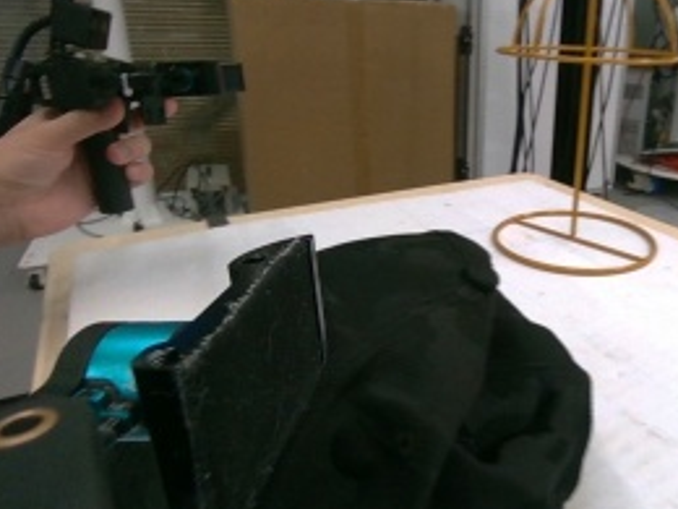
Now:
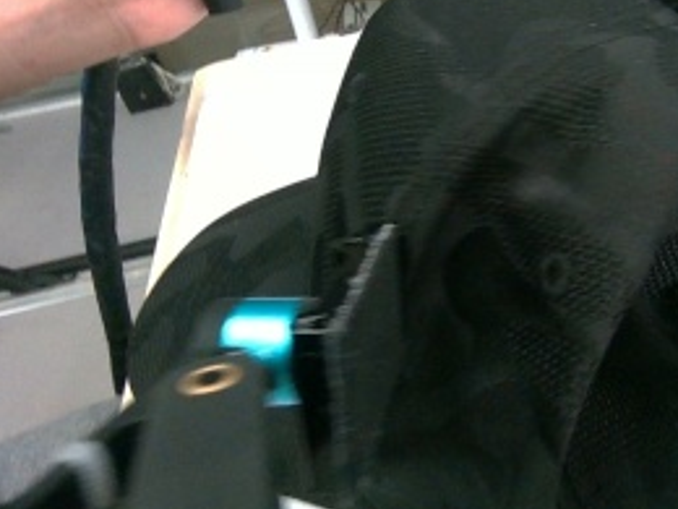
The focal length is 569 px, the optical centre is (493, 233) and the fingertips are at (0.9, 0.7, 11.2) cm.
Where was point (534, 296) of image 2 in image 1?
[396, 456]
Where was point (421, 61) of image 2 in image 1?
[324, 313]
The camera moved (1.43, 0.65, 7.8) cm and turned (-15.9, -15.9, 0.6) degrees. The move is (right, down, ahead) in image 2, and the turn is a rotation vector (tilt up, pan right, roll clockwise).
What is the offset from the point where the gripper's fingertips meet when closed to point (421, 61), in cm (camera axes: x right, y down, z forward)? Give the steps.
In image 1: (324, 313)
Lens distortion: small
With the camera's turn undone = (324, 313) rotated by (15.9, 15.9, -0.6) degrees = (488, 154)
Disparity in y = 154 - 61 = 93 px
Pixels from centre = 154 - 233 = -79 px
Depth = (focal length * move down - pixels from centre * move ahead) / disparity = (569 * 0.65 - (-79) * 7.8) / 93 = (369.85 - (-616.2)) / 93 = 986.05 / 93 = 10.6 cm
Right of the camera = (x - centre x) * depth / focal length = (421 - 493) * 10.6 / 569 = -1.3 cm
Down from the camera = (y - centre y) * depth / focal length = (61 - 233) * 10.6 / 569 = -3.2 cm
Offset = (right, down, depth) - fingertips = (-1.3, -3.2, 10.6) - (0.9, 0.7, 11.2) = (-2.2, -3.9, -0.6) cm
Between the fingers? no
